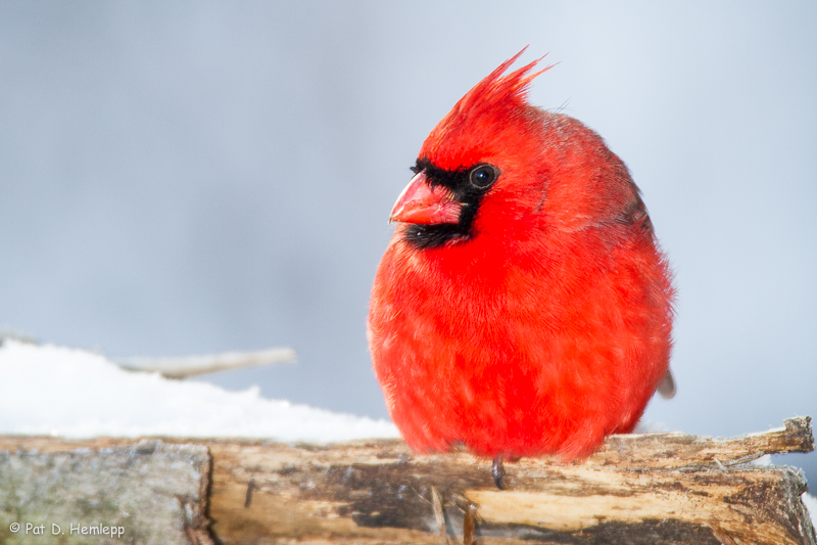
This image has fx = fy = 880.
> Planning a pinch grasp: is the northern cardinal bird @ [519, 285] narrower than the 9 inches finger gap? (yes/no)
yes
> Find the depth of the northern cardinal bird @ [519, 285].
11.5 inches
